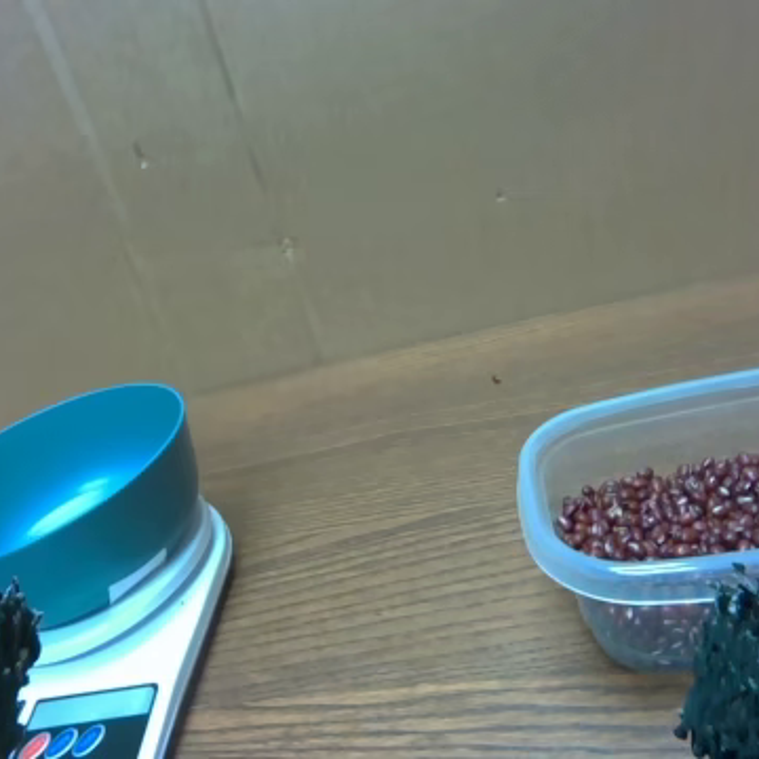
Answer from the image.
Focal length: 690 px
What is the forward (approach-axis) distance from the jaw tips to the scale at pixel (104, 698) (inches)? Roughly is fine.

6 inches forward.

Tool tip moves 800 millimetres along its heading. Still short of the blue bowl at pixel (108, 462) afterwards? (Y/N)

N

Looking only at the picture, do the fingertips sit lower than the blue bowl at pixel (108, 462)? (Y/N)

Y.

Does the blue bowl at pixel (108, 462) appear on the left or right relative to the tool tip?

Left for the blue bowl at pixel (108, 462).

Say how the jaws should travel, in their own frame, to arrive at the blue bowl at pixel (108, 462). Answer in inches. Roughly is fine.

Go 7 inches left, 7 inches down and 12 inches forward.

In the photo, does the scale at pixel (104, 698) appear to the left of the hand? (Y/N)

Y

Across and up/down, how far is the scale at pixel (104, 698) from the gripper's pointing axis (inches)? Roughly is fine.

To line the gripper up with the scale at pixel (104, 698) in its own frame, it should move 5 inches left and 8 inches down.

